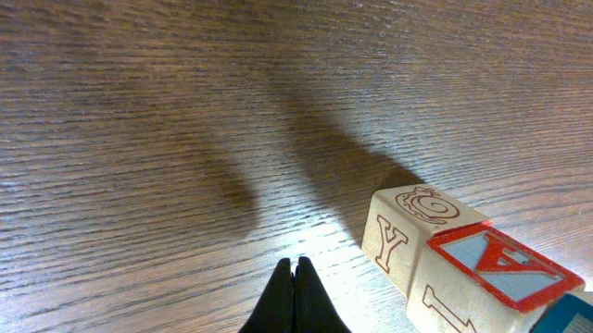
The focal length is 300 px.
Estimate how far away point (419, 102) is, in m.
0.112
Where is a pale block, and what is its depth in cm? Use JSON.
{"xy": [414, 212], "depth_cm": 10.6}
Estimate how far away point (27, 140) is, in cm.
6.9
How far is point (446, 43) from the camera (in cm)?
10.6
